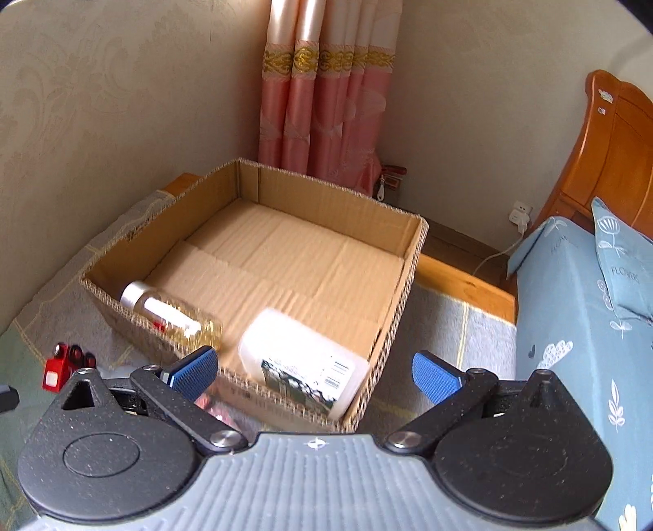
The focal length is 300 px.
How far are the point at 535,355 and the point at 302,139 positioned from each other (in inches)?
31.80

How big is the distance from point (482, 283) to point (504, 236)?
3.422 feet

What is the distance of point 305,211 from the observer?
1.246 ft

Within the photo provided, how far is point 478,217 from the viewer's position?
1.184 meters

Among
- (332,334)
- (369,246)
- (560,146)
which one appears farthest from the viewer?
(560,146)

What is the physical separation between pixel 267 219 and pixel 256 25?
1.484ft

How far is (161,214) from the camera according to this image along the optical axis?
0.281m

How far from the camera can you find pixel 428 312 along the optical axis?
326 millimetres

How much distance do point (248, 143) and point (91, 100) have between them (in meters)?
0.423

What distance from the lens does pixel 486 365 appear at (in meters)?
0.286

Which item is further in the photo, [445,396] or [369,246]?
[369,246]

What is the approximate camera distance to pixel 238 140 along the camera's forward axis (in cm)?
61.4

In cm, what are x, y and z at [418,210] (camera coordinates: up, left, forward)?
(31.7, -46.4, 129.2)

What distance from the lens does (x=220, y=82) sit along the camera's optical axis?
0.468m

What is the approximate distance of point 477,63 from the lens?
0.770 meters

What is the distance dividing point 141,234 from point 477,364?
37.3 centimetres

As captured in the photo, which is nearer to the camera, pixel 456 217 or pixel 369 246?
pixel 369 246

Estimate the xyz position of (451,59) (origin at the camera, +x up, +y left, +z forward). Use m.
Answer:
(0.804, -0.495, 0.803)

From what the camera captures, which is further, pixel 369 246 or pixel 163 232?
pixel 369 246

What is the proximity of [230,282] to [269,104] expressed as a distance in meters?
0.431

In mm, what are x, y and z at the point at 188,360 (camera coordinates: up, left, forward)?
(-31, 49, 107)

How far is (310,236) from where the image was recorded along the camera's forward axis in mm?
371

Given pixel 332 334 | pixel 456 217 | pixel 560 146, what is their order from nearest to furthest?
pixel 332 334 < pixel 560 146 < pixel 456 217
